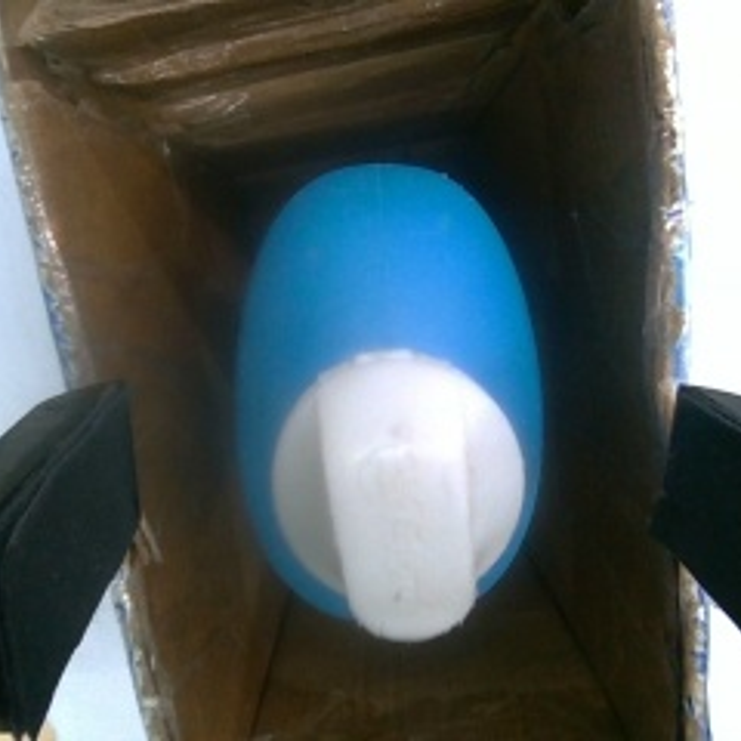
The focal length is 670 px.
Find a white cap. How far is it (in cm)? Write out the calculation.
Pixel: (399, 467)
Edge pixels: (316, 574), (490, 399)
Apparent span = sqrt((490 - 316)^2 + (574 - 399)^2) = 247 px
Real span: about 3.1 cm
Distance = focal length * real span / apparent span = 670 * 3.1 / 247 = 8.4 cm
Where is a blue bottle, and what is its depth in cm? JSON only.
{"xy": [390, 409], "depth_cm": 7.9}
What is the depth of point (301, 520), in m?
0.085
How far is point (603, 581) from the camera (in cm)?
14.6
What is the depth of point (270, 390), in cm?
10.1
